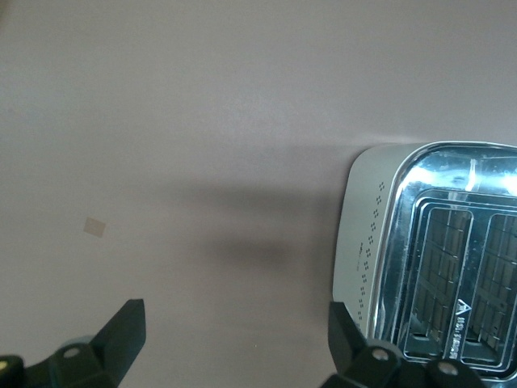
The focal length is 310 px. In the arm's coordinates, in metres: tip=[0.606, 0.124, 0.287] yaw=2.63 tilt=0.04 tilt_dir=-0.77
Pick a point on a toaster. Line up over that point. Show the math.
Toaster: pixel (458, 276)
Going straight down, the gripper lands at: (258, 215)
Gap right in the image: about 0.182 m
Gap up in the image: about -0.025 m
Image right, in the arm's axes = (cos(yaw), sin(yaw)) = (cos(2.63), sin(2.63)) = (-0.872, 0.490)
Image up, in the arm's axes = (-sin(yaw), cos(yaw)) = (-0.490, -0.872)
Move = gap right * image right + gap up * image up = 0.182 * (-0.872, 0.490) + (-0.025) * (-0.490, -0.872) = (-0.146, 0.111) m
Goal = tip + move = (0.606, 0.124) + (-0.146, 0.111) = (0.460, 0.235) m
Distance to move = sqrt((-0.146)^2 + 0.111^2) = 0.183 m
Lined up to begin with (within 0.02 m)? 0.183 >= 0.02, so no
